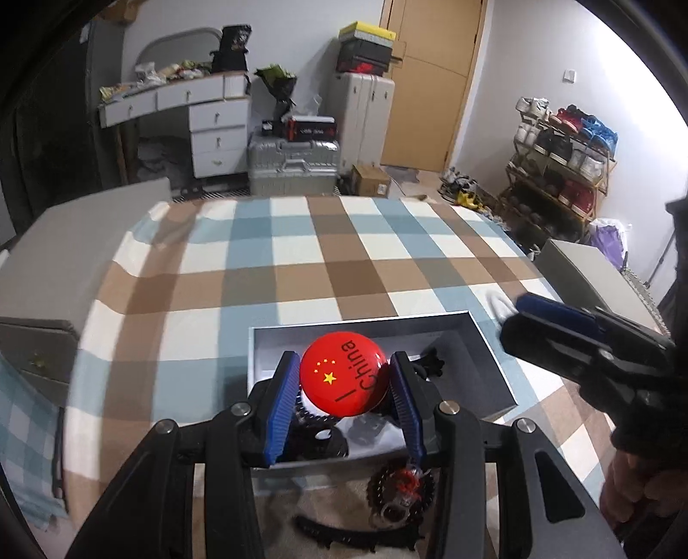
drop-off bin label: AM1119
How far from the red badge at x=344, y=379 is the wooden door at x=434, y=78? Roughly is fine.

roughly 238cm

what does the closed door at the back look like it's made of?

Wood, by the look of it.

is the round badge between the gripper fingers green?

No, the round badge is red.

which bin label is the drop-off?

The drop-off bin label is AM1119.

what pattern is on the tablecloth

It has a check pattern in blue, brown and white.

